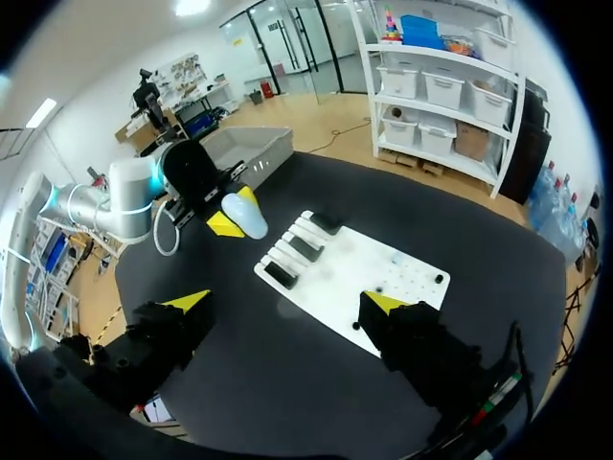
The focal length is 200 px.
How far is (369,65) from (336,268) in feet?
4.794

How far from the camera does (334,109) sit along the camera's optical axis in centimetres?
257.4

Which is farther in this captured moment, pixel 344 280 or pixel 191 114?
pixel 191 114

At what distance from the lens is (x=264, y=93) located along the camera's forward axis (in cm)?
381.8

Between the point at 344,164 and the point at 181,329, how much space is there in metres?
0.487

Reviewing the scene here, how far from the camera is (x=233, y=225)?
8.00 inches

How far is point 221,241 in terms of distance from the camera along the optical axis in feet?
1.381

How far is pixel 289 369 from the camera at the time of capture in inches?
9.08

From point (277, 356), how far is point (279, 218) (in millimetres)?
266

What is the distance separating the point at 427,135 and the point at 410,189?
1227mm

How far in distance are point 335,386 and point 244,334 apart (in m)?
0.160

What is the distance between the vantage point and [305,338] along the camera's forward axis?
25.6 cm

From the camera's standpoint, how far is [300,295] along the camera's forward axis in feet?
0.972

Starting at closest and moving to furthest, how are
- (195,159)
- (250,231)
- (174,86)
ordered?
(250,231) → (195,159) → (174,86)

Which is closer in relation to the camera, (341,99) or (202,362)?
(202,362)

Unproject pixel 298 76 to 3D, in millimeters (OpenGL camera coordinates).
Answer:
(81, 2986, -3311)

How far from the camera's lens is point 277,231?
39.8 cm

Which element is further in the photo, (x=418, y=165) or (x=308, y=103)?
(x=308, y=103)

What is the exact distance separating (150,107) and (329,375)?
8.621ft

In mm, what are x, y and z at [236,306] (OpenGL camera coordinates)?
(-99, -140, -316)

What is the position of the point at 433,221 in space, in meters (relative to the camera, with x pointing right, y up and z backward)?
(0.256, 0.003, -0.310)

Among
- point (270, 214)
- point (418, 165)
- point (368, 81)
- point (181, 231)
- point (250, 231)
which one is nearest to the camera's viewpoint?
point (250, 231)

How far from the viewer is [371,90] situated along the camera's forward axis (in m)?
1.199
